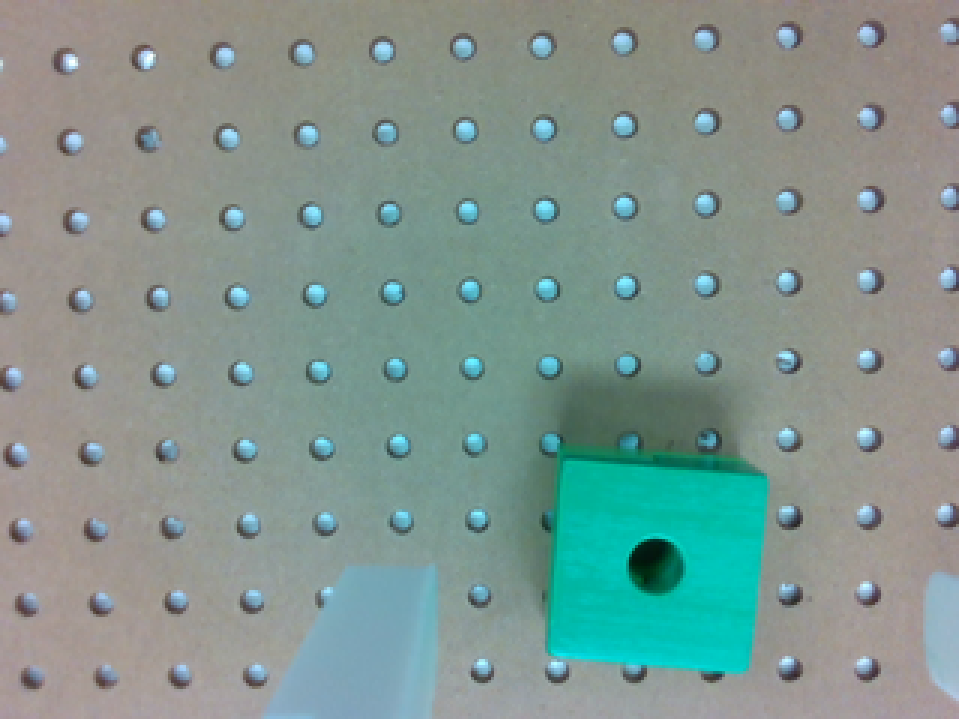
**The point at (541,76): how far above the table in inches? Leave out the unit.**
0.0

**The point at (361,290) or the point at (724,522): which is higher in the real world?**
point at (724,522)

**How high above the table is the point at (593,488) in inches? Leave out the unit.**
1.2

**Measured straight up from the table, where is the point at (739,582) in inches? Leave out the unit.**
1.2

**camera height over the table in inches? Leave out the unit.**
11.7

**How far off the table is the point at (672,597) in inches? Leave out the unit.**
1.2

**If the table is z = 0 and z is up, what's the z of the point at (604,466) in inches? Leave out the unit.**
1.2

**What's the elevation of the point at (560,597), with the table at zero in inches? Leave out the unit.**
1.2

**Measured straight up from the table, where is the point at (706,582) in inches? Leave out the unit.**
1.2

